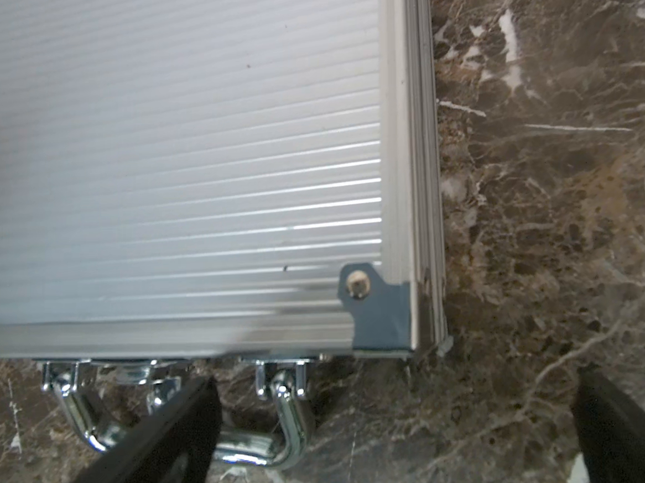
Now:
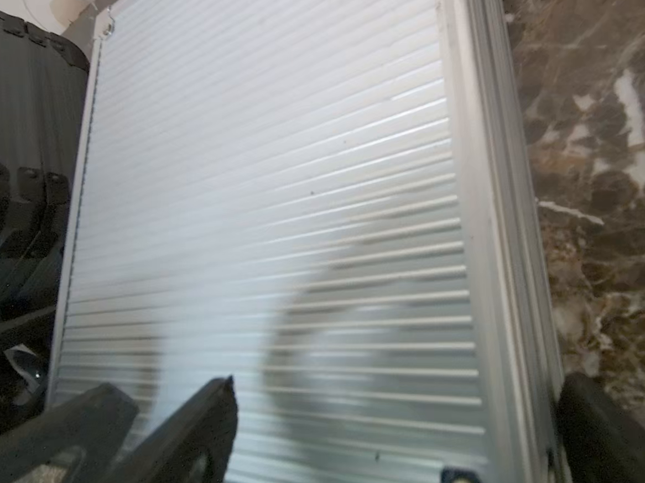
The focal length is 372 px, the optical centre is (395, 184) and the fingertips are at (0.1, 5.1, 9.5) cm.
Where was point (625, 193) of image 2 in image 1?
[501, 94]
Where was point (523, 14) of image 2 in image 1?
out of view
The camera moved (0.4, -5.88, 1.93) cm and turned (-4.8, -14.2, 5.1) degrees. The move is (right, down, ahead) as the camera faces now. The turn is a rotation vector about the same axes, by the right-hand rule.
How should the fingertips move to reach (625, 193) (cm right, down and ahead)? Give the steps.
In image 1: (501, 94)
Lens distortion: small
With the camera's turn undone = (501, 94) rotated by (4.8, 14.2, -5.1) degrees = (604, 33)
Disparity in y = 33 - 193 = -160 px
Pixels from centre = 33 - 184 = -151 px
Depth = (focal length × move down - pixels from centre × move ahead) / disparity = (372 × (-5.88) - (-151) × 1.93) / (-160) = (-2187.36 - (-291.43)) / (-160) = -1895.93 / (-160) = 11.8 cm
Right of the camera = (x - centre x) × depth / focal length = (625 - 395) × 11.8 / 372 = 7.3 cm
Down from the camera = (y - centre y) × depth / focal length = (193 - 184) × 11.8 / 372 = 0.3 cm
Offset = (right, down, depth) - fingertips = (7.3, 0.3, 11.8) - (0.1, 5.1, 9.5) = (7.2, -4.8, 2.3) cm
Between the fingers? no
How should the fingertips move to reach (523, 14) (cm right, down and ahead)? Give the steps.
In image 1: out of view, so can't triangulate
Depth by eye ≈ 15.4 cm
Right of the camera ≈ 5.3 cm
Down from the camera ≈ -6.6 cm
Offset = (right, down, depth) - fingertips = (5.3, -6.6, 15.4) - (0.1, 5.1, 9.5) = (5.2, -11.7, 5.9) cm
Between the fingers? no
